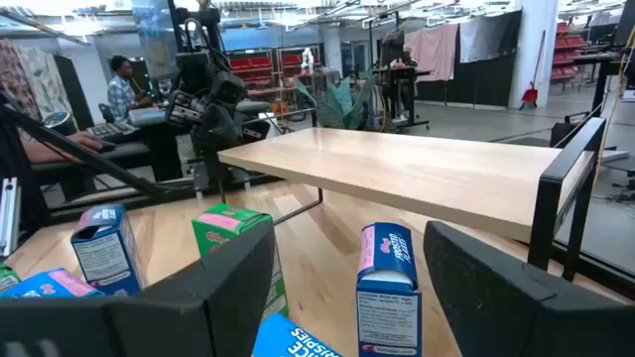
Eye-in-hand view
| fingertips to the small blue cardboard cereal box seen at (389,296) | 11.8 cm |
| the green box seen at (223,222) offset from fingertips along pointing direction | 17.3 cm |
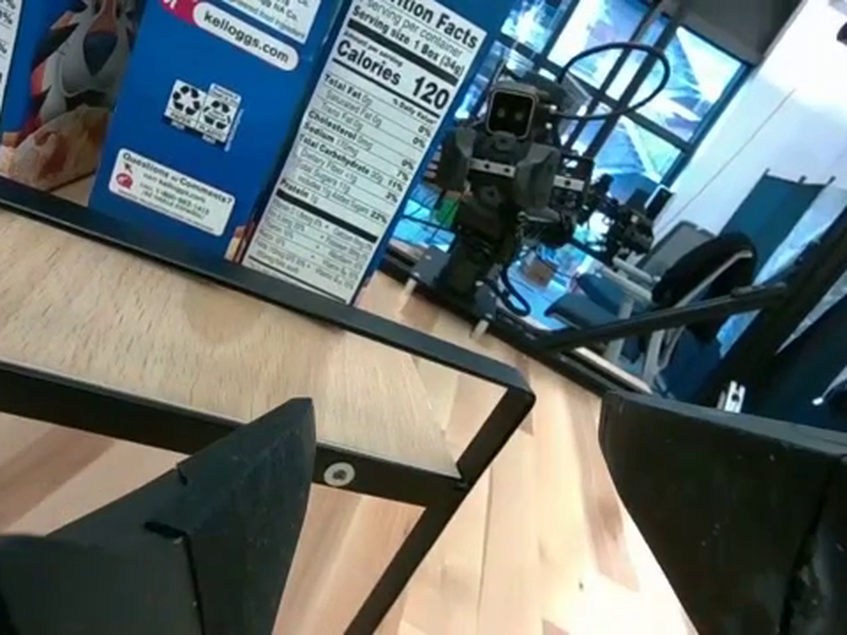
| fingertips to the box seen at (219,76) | 11.6 cm |
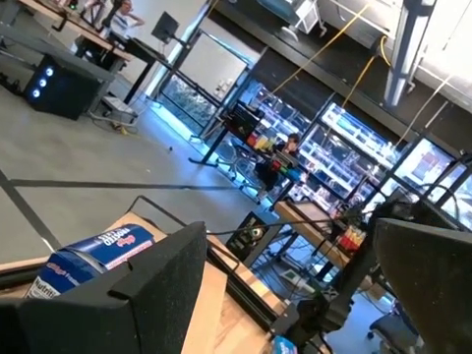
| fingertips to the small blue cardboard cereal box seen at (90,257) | 14.1 cm |
